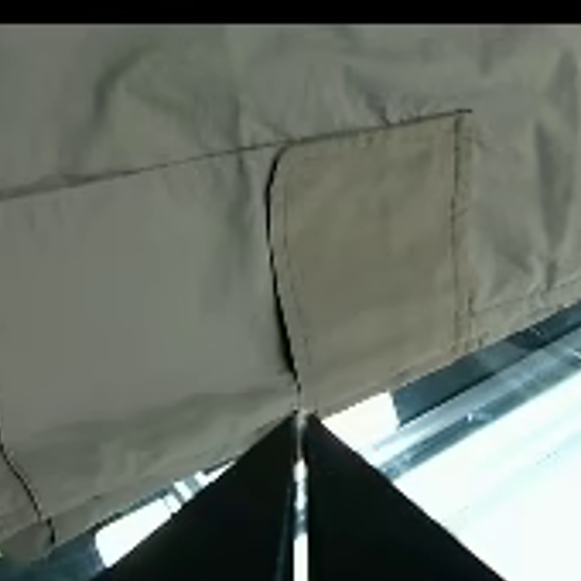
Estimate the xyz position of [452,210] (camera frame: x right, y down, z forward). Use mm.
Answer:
(72, -35, 366)

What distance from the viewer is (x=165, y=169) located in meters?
0.298

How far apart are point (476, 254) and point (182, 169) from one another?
15.0 centimetres

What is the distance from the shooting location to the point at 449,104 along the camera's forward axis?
0.351 metres

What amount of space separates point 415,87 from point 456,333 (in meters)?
0.113

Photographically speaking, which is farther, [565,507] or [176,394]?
[565,507]

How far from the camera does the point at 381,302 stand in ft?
1.172

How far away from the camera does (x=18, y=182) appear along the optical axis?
0.274m

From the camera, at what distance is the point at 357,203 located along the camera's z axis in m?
0.340

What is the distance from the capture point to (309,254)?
336mm

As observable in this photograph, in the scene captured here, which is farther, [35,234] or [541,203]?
[541,203]

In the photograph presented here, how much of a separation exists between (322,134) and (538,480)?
0.756 feet

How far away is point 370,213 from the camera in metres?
0.345

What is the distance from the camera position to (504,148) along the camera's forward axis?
1.217 feet

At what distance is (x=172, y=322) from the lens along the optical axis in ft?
1.027

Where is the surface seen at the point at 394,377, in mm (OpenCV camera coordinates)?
(47, 39, 367)

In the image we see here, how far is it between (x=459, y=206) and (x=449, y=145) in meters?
0.028

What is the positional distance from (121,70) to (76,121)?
0.076ft

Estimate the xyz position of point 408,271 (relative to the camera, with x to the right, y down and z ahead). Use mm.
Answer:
(52, -8, 361)

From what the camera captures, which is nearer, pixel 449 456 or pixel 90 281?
pixel 90 281
